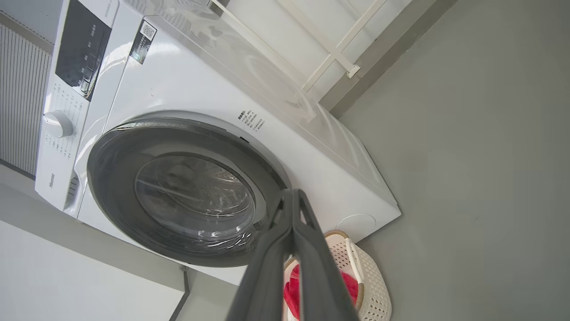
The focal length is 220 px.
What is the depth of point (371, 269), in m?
0.437
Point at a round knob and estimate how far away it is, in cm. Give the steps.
Location: (57, 124)
Edges: (55, 110), (62, 137)
Size in pixels = sqrt((62 - 55)^2 + (137 - 110)^2) = 28 px
Physical size: about 5.1 cm
Distance = focal length * physical size / size in pixels = 220 * 5.1 / 28 = 40.1 cm
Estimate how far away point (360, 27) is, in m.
1.050
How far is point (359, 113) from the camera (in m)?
1.056
